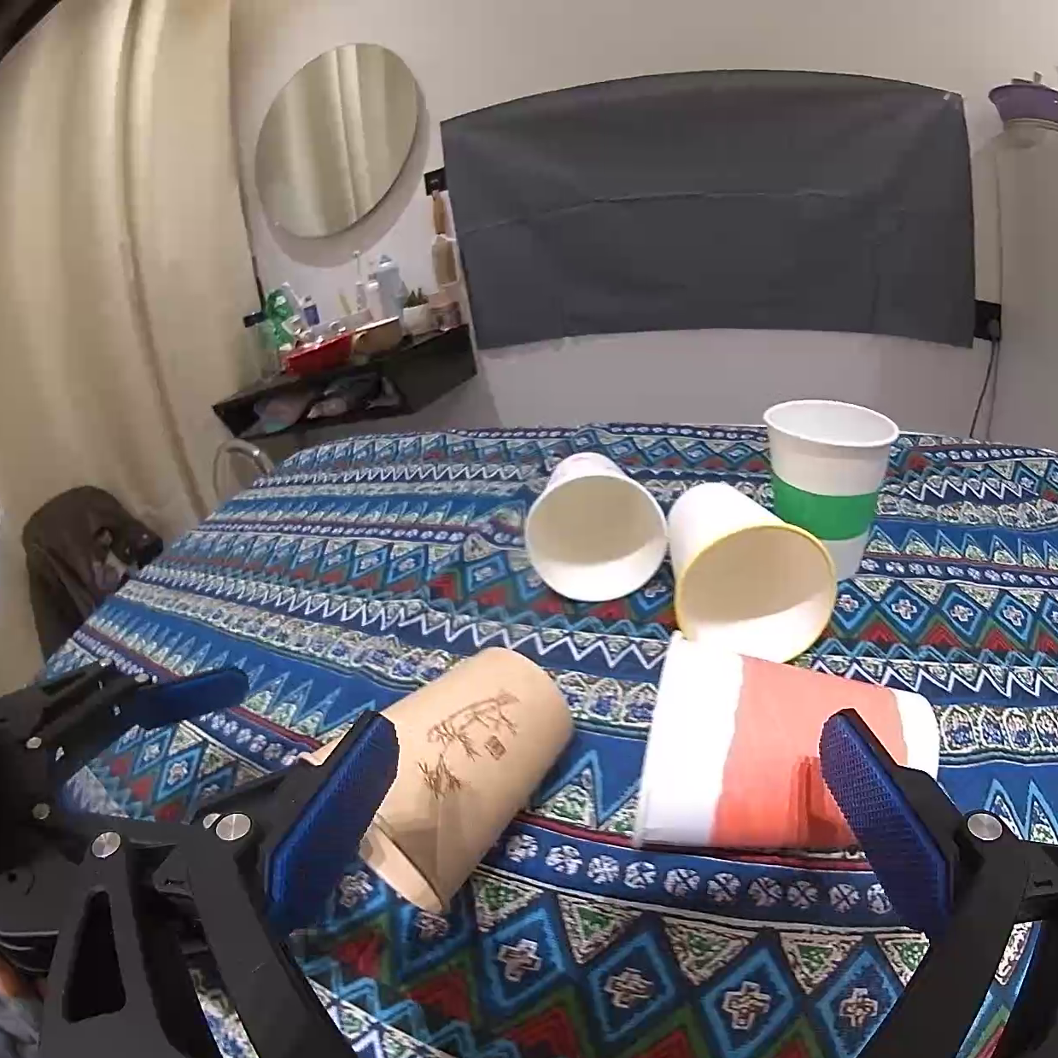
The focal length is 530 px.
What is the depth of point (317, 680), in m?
0.26
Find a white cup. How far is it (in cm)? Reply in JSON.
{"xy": [596, 529], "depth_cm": 29.4}
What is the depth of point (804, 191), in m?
0.80
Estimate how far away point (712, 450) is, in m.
0.46
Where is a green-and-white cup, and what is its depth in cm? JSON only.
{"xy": [828, 448], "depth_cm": 23.3}
